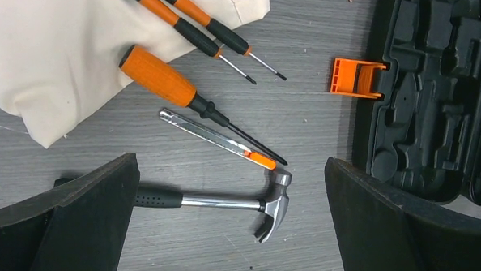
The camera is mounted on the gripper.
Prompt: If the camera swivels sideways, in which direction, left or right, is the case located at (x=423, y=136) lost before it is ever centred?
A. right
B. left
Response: B

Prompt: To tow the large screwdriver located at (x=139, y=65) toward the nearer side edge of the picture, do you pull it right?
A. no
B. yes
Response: A

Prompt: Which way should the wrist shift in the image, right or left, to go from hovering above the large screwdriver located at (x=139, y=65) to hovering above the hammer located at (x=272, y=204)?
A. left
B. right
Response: B

